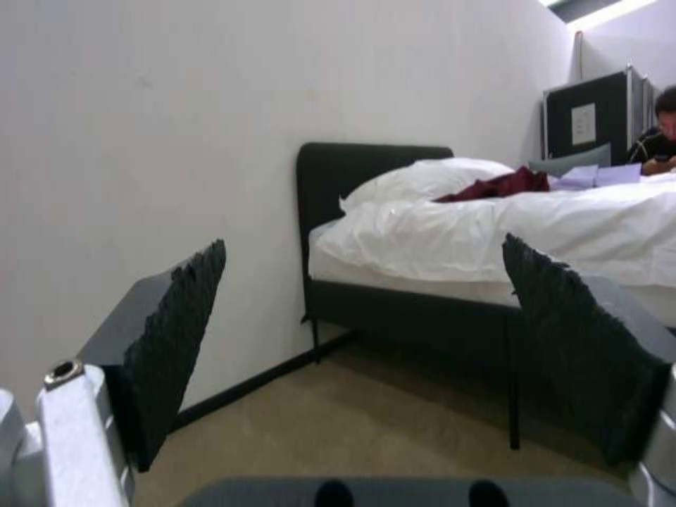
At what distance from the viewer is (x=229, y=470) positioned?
3.586 ft

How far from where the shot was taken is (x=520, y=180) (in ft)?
4.139

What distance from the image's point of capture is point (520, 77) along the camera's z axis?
3.508 metres

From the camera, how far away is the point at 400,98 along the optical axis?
2210 millimetres

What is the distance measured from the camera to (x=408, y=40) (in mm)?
2254

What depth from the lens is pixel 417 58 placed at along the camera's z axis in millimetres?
2328

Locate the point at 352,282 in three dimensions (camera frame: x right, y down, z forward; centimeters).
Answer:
(5.9, 8.9, 145.8)

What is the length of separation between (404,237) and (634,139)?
3.505 m

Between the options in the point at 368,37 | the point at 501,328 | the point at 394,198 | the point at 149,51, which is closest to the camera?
the point at 501,328

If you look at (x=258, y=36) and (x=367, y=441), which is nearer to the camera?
(x=367, y=441)

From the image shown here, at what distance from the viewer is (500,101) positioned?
320.2 centimetres

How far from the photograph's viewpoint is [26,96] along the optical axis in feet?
3.394

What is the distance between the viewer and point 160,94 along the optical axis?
1279mm

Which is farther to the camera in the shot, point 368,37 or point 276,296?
point 368,37

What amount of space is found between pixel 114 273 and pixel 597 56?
5.848 m

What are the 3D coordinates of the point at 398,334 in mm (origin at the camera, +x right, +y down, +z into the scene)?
(231, 233, 1325)

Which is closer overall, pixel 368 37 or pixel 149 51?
pixel 149 51

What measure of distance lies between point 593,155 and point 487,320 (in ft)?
10.067

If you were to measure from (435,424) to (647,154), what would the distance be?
258.3 centimetres

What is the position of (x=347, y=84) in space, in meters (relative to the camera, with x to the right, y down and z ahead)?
(0.049, -0.715, 1.901)

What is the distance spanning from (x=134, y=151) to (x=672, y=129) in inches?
128.08

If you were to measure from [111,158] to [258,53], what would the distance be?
70.7cm

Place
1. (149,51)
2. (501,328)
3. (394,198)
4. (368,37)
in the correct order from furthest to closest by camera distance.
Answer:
(368,37), (394,198), (149,51), (501,328)
